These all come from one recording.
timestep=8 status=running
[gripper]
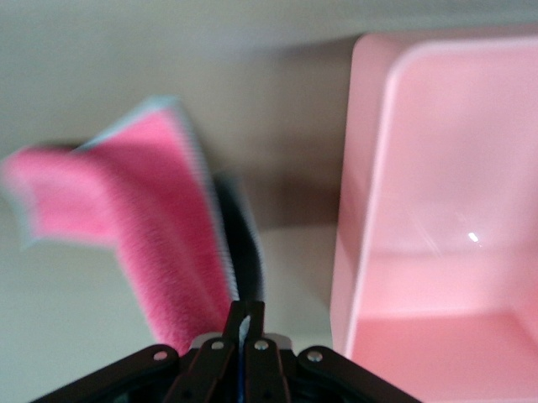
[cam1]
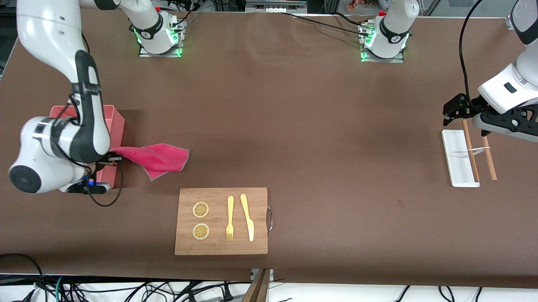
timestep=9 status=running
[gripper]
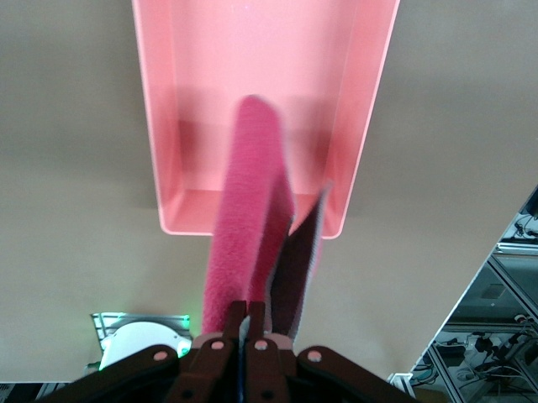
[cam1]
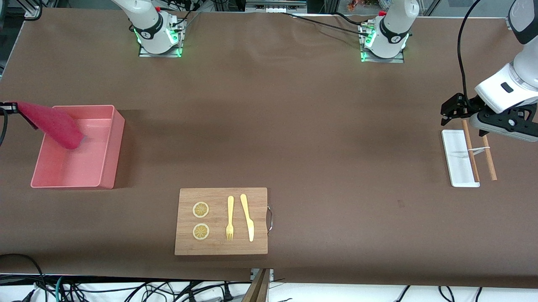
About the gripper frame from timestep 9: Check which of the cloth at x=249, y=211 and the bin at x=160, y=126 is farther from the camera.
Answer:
My answer is the bin.
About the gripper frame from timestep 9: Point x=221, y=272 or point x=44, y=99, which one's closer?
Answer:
I'd say point x=221, y=272.
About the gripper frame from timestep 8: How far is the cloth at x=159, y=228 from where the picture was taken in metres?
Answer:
It's roughly 0.221 metres from the lens.
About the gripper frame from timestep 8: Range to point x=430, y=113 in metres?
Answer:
Close to 0.244 metres.
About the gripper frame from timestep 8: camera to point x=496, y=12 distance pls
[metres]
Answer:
Estimated at 0.206 metres.
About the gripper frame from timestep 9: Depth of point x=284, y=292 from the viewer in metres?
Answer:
It's 0.188 metres away.
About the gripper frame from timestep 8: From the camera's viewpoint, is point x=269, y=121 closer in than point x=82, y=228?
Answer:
Yep
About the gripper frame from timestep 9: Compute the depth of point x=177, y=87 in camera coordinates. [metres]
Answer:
Its depth is about 0.422 metres.
